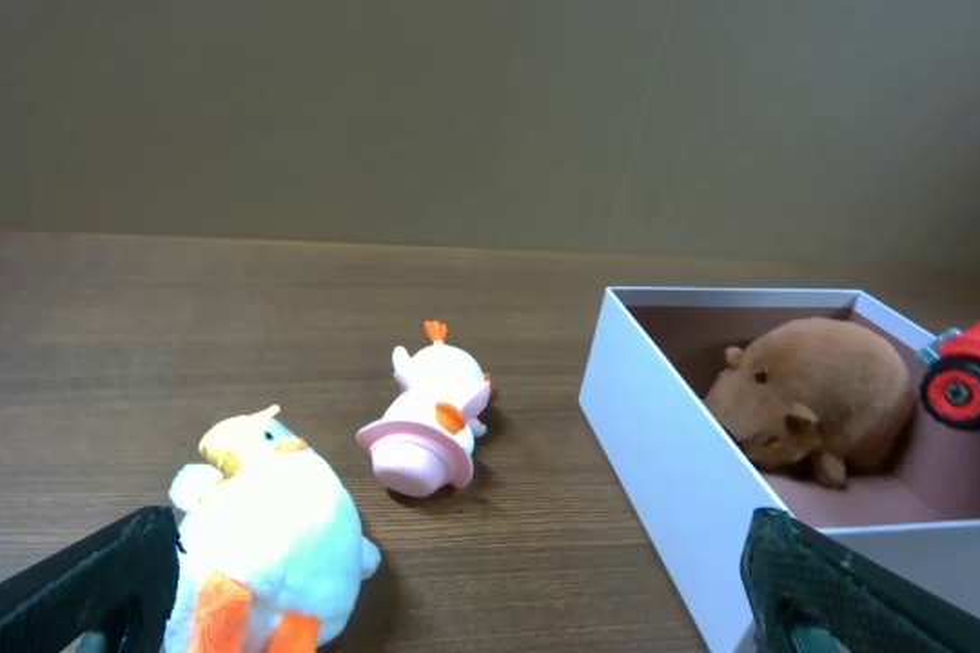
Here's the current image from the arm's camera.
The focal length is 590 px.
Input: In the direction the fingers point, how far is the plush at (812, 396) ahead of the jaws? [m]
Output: 0.206 m
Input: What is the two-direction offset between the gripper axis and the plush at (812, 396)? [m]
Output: 0.193 m right, 0.105 m down
